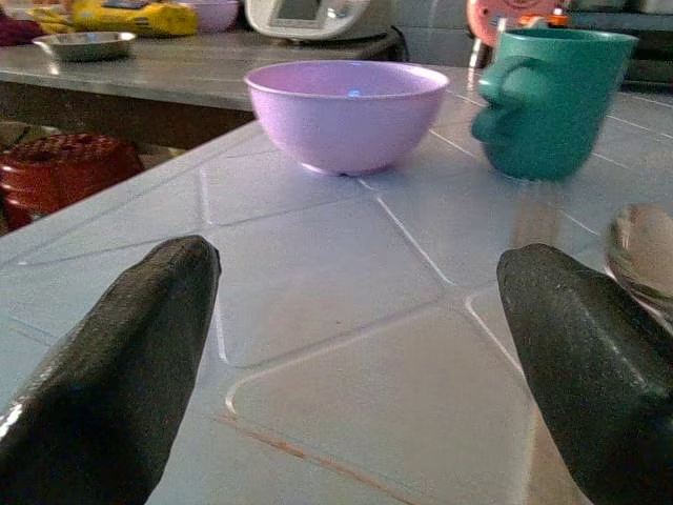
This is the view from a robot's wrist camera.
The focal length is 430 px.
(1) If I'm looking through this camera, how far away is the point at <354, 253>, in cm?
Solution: 21.9 centimeters, roughly.
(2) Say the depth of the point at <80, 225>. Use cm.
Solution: Estimated at 23.7 centimeters.
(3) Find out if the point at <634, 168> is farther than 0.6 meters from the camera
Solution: No
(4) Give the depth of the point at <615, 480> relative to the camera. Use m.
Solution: Maybe 0.062 meters.
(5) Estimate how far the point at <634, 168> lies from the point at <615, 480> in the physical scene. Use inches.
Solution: roughly 13.2 inches
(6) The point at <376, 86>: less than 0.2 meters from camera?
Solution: No
